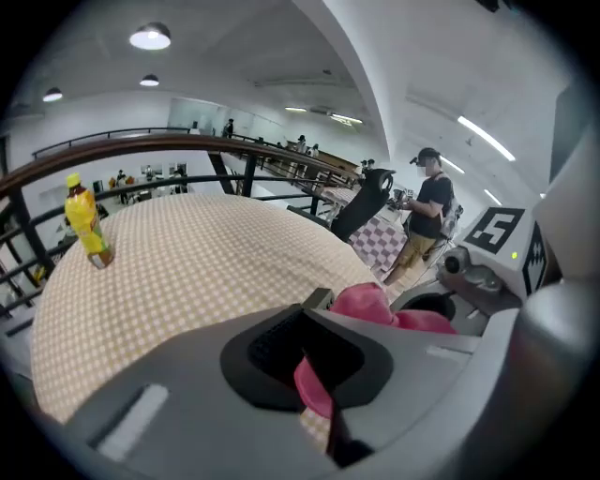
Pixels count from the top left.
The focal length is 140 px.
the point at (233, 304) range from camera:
28.1 cm
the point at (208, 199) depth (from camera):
58.8 cm
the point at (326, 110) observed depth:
532.4 cm
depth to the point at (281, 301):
32.3 cm
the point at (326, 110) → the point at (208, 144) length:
742.8 cm
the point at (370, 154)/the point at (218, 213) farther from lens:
the point at (370, 154)
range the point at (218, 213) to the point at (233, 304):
39.8 cm
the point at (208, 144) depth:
65.6 cm
